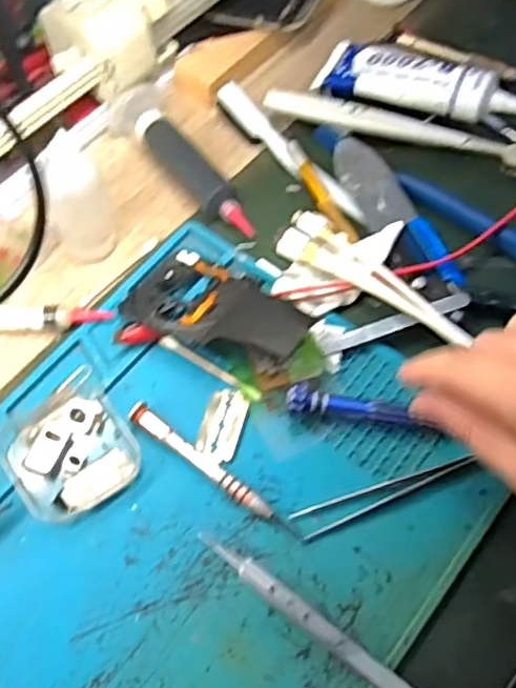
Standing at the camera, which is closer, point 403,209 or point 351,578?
point 351,578

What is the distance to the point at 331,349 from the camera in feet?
1.257

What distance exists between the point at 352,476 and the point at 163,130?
0.256m

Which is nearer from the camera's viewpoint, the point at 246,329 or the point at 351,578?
the point at 351,578

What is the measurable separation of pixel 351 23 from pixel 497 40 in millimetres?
107

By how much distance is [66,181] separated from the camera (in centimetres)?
38.2

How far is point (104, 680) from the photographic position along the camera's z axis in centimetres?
29.9

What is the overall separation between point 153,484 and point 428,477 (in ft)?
0.476

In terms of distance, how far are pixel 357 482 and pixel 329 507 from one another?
2.2 cm

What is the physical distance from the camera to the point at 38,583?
0.324 m

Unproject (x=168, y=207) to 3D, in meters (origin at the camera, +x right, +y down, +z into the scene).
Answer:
(-0.059, -0.088, 0.453)

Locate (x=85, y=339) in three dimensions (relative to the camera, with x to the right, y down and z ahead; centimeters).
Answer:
(-10.1, -0.2, 39.1)

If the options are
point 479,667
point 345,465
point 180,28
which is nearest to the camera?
point 479,667

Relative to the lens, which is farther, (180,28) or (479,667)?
(180,28)

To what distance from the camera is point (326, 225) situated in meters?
0.425

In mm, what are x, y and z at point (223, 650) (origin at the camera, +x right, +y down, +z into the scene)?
(-16, 147, 307)

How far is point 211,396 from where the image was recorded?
14.75 inches

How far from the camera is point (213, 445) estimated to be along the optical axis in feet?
1.176

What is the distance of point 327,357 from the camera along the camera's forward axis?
0.384 metres

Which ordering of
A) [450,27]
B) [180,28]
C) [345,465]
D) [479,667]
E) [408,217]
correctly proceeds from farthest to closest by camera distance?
[450,27] → [180,28] → [408,217] → [345,465] → [479,667]

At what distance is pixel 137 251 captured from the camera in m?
0.432

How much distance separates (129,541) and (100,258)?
0.183 m

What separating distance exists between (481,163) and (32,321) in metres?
0.307
